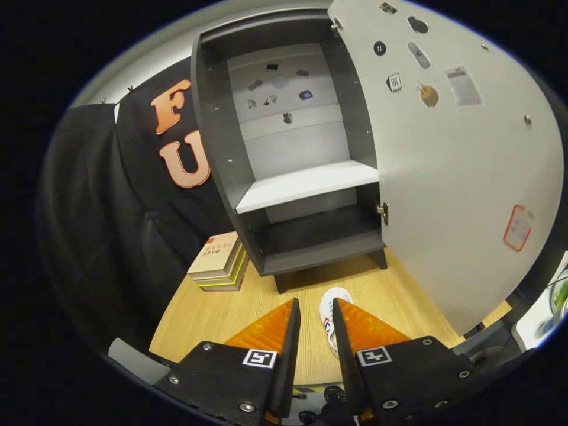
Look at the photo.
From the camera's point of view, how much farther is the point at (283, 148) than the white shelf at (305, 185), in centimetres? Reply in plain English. Along the optical axis, the point at (283, 148) is offset behind the white shelf at (305, 185) by 17.2 cm.
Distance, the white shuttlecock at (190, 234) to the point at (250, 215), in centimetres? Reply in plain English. There isn't a white shuttlecock in this view.
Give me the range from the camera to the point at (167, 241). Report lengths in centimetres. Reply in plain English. The depth of the point at (167, 241) is 89.1 cm.
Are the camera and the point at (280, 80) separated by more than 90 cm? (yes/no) No.
